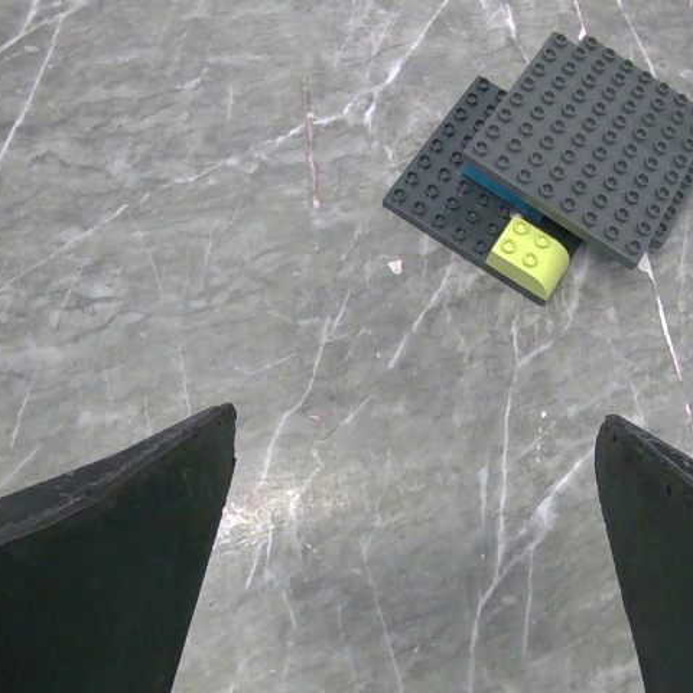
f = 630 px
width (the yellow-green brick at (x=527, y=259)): 5 cm
